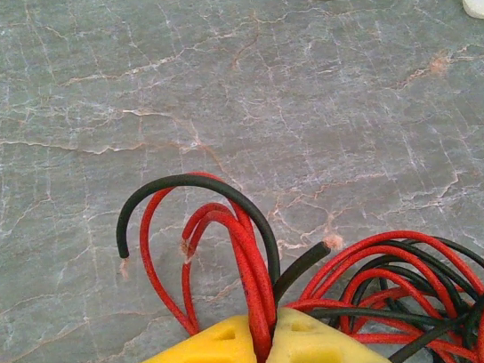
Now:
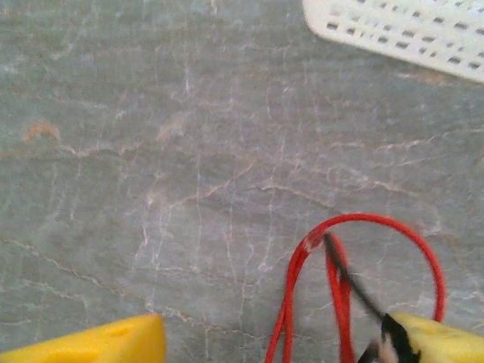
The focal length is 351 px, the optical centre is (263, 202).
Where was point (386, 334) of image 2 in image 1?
on the gripper
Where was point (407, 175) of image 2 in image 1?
[158, 96]
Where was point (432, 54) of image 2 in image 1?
out of view
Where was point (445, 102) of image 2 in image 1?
[192, 13]
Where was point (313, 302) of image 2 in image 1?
[65, 254]
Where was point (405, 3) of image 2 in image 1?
out of view
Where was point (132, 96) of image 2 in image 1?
out of view
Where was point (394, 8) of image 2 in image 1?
out of view
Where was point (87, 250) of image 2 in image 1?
out of view
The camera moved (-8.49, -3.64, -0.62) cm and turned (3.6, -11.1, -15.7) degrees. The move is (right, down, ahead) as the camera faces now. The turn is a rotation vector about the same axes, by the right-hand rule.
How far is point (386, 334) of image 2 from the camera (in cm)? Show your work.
Match in image 1: it moves with the camera, so can't triangulate
Estimated depth ~ 8.9 cm
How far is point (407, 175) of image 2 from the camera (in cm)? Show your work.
Match in image 1: (158, 96)
Lens distortion: small
Without the rotation = (158, 96) rotated by (-3.6, 11.1, 15.7) degrees = (257, 108)
Disparity in x = 257 - 407 = -150 px
Pixels from centre = 257 - 263 = -6 px
Depth = (focal length * move right - pixels from centre * move ahead) / disparity = (351 * (-8.49) - (-6) * (-0.62)) / (-150) = (-2979.99 - 3.72) / (-150) = -2983.71 / (-150) = 19.9 cm
